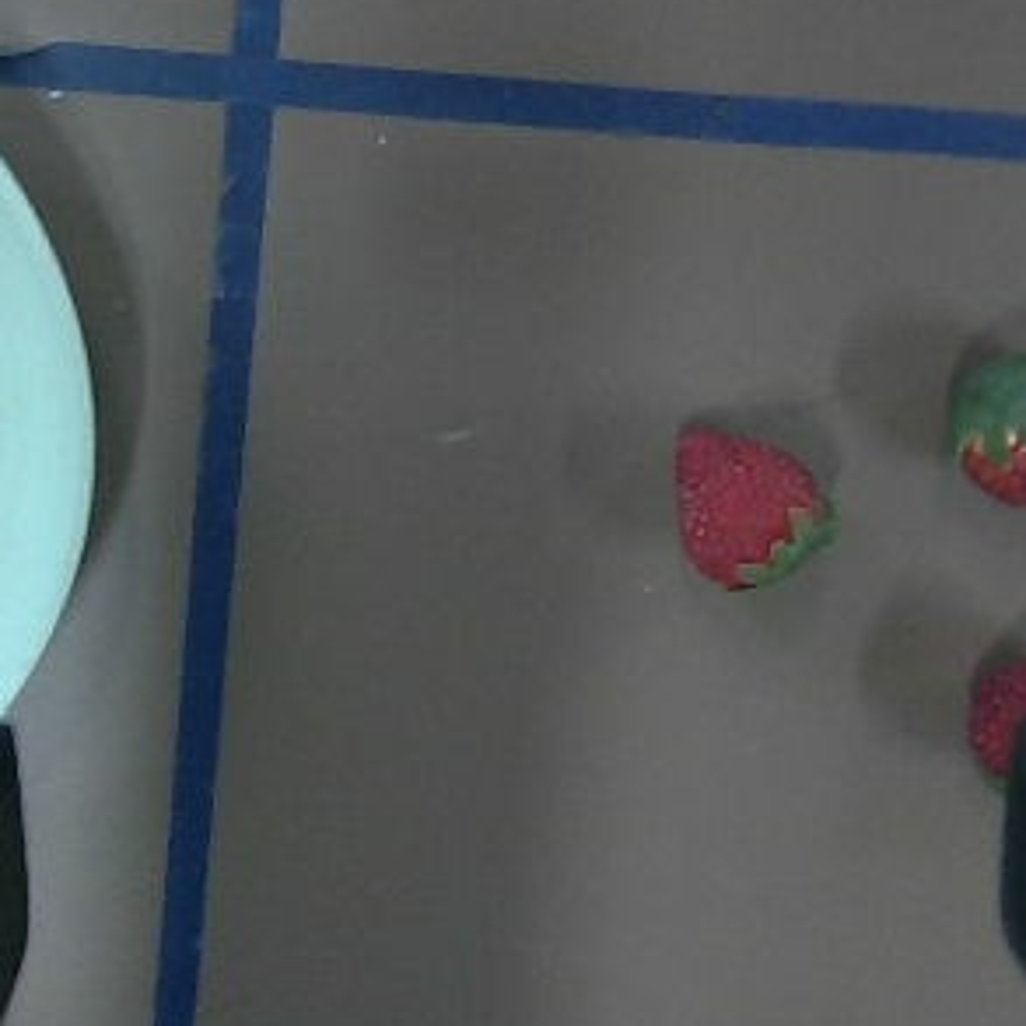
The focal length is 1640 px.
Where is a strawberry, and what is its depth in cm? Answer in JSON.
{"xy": [758, 509], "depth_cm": 34.1}
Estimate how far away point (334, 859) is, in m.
0.381
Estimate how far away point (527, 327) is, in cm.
35.4
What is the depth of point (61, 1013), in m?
0.385
